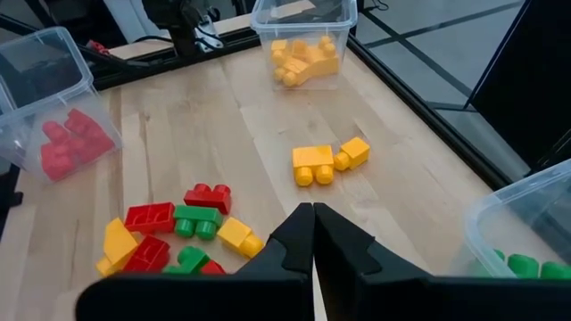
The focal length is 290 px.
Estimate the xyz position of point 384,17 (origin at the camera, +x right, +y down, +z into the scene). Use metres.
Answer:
(0.839, -1.244, 2.449)

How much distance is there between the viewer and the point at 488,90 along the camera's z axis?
59.92 inches

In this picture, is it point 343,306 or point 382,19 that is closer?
point 343,306

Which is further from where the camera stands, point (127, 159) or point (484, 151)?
point (484, 151)

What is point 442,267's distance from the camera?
366 mm

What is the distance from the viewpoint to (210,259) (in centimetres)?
37.6

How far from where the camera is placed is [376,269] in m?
0.059

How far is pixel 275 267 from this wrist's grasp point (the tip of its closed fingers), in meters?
0.052

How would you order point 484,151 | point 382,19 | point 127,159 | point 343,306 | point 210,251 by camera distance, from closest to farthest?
1. point 343,306
2. point 210,251
3. point 127,159
4. point 484,151
5. point 382,19

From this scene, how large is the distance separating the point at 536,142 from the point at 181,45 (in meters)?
1.549

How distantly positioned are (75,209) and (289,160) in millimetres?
359

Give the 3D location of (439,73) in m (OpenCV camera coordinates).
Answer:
(1.020, -0.596, 1.914)

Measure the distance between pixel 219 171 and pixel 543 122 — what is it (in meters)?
1.486

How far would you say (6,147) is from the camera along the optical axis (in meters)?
0.418

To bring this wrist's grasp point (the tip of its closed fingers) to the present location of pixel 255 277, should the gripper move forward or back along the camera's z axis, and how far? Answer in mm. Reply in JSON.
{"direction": "back", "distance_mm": 75}

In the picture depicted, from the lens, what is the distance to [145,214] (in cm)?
40.6

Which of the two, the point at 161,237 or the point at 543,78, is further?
the point at 543,78

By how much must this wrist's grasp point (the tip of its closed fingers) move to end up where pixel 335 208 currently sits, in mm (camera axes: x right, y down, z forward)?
(62, 49, 321)

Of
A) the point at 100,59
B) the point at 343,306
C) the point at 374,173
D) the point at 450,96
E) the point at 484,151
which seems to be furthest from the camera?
the point at 450,96

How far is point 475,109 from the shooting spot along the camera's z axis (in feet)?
5.392

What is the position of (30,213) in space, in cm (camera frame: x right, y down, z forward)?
(-41.8, 8.3, 46.5)

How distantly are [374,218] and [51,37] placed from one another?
671mm

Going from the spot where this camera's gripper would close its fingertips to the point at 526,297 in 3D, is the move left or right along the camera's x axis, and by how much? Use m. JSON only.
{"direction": "right", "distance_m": 0.018}

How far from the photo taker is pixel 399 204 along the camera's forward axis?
16.72 inches

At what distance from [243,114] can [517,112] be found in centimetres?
146.2

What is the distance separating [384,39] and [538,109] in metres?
1.242

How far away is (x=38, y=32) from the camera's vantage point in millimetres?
537
